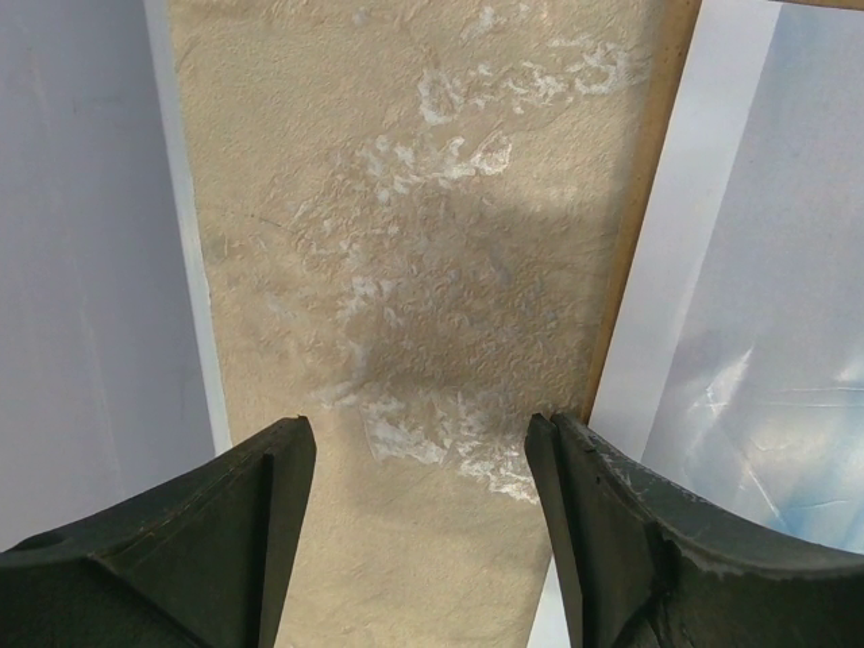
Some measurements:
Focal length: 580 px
The separation between the fingertips and the brown backing board located at 645,154 measures 8 cm.
